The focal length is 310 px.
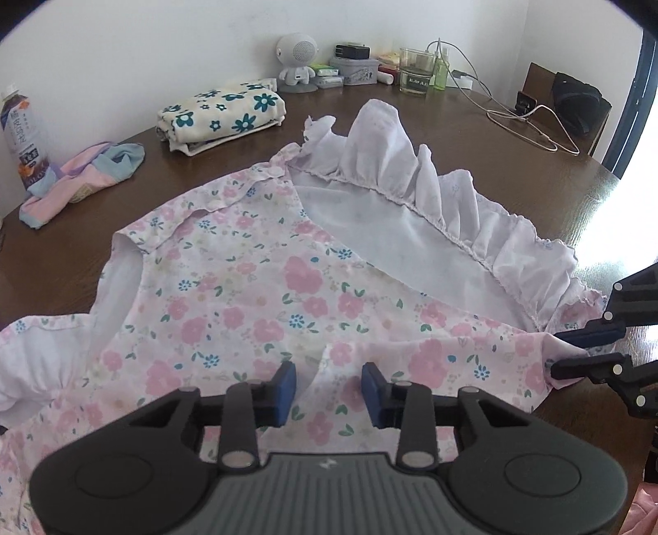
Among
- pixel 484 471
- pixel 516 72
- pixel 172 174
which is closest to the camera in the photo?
pixel 484 471

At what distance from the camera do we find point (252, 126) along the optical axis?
36.1cm

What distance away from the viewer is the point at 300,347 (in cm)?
17.9

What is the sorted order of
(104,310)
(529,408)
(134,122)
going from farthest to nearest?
1. (134,122)
2. (104,310)
3. (529,408)

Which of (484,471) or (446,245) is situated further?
(446,245)

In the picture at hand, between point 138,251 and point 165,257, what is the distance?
30 mm

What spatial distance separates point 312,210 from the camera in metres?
0.254

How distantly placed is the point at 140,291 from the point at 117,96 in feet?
1.443

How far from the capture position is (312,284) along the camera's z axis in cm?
20.4

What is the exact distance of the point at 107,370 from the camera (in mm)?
155

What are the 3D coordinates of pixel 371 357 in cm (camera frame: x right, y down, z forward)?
(2.3, 3.2, 16.3)

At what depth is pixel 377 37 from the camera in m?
0.568

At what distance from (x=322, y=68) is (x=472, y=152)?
37.8cm

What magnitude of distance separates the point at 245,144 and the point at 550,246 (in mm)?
365

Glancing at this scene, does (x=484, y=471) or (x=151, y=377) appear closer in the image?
(x=484, y=471)

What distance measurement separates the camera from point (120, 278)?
20.3 centimetres

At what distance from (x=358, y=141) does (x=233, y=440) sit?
0.287m

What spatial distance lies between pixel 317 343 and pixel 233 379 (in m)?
0.054

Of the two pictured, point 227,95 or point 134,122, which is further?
point 134,122

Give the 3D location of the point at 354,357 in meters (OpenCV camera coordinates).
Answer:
(0.013, 0.032, 0.161)

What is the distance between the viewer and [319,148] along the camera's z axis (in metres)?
0.289

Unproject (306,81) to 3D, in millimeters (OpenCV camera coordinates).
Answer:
(-46, -447, 518)

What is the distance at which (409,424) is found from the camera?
75 millimetres
